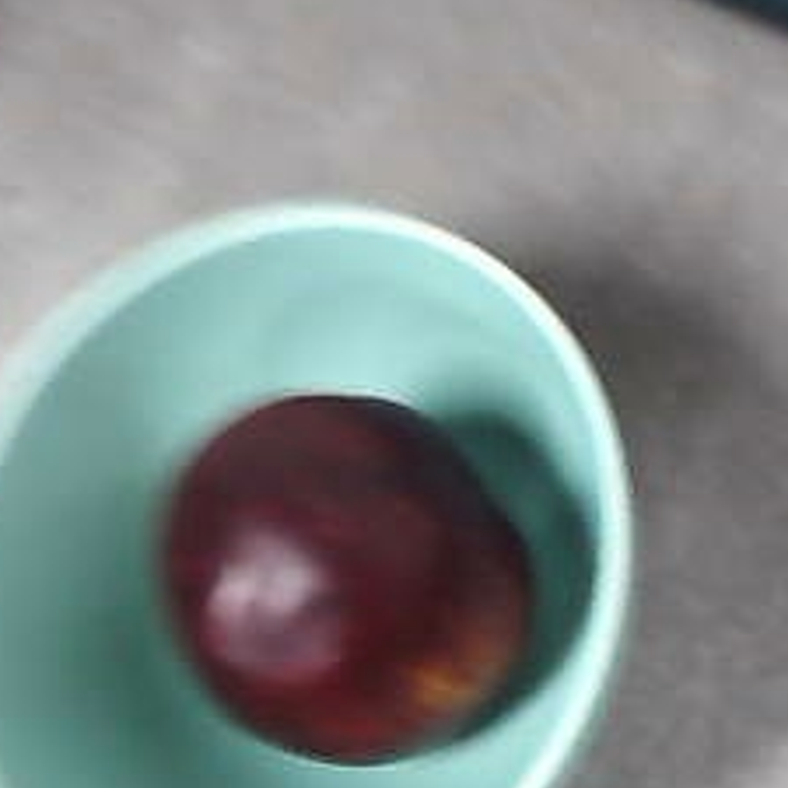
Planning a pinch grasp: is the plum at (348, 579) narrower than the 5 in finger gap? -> Yes
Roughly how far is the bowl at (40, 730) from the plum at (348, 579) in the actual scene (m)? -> Just about 0.070 m.
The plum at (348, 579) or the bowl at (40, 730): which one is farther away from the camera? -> The bowl is further away.
